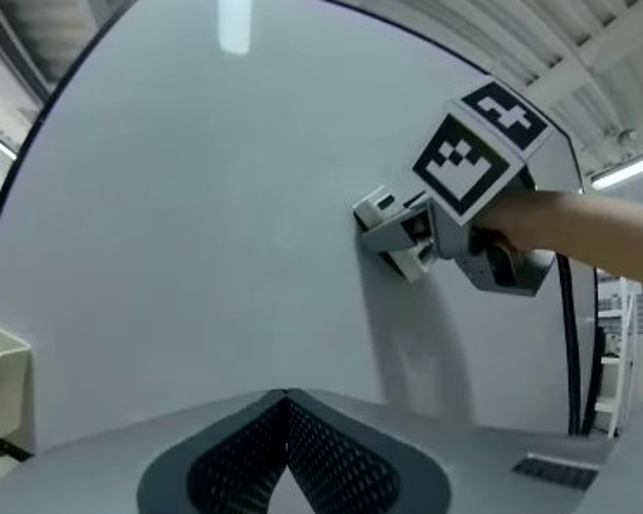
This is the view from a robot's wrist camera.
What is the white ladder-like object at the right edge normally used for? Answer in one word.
Climbing
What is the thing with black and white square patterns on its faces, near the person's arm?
It is a cube with printed marker patterns, attached to a hand-held gripper.
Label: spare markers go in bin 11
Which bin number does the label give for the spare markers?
The label says the spare markers go in bin 11.
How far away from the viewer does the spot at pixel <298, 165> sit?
around 31.7 centimetres
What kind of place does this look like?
It looks like an indoor workspace with a white beamed ceiling and bright strip lights.
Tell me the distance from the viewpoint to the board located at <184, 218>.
around 26.2 centimetres
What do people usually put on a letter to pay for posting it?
A postage stamp
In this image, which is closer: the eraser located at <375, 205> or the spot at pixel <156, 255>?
the spot at pixel <156, 255>
